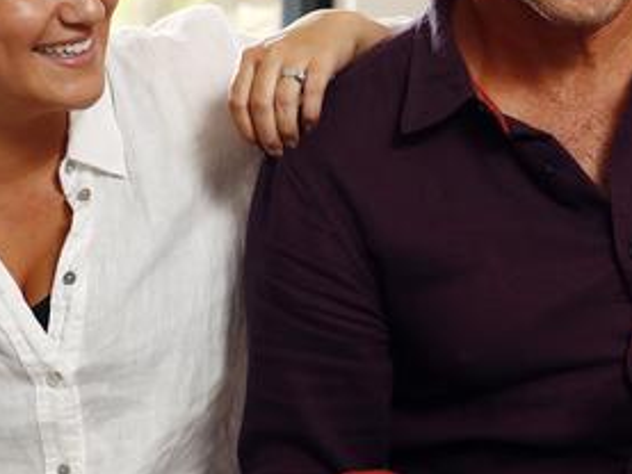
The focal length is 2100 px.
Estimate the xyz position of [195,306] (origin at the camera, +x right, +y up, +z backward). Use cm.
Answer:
(-12, -7, -204)

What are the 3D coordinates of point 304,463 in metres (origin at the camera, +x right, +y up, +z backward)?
(-0.01, -0.21, -1.91)

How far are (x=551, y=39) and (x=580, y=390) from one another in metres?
0.35

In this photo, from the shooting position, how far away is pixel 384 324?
6.45ft

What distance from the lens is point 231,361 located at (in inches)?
81.8

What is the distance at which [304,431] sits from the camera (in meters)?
1.91

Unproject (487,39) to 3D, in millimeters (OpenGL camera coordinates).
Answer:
(168, 194, -2063)

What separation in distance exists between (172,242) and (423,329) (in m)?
0.28

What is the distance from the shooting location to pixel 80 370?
198cm

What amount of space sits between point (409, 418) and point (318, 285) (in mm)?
152

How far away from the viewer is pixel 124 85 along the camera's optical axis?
2.13 meters

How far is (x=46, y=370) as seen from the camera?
1969mm

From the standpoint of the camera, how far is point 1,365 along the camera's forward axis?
1.98 metres

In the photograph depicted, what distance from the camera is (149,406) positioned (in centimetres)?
202

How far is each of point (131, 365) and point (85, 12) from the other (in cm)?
34

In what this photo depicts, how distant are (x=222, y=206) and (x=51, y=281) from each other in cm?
19

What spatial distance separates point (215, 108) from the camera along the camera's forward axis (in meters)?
2.12

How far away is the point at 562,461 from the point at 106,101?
0.58 meters
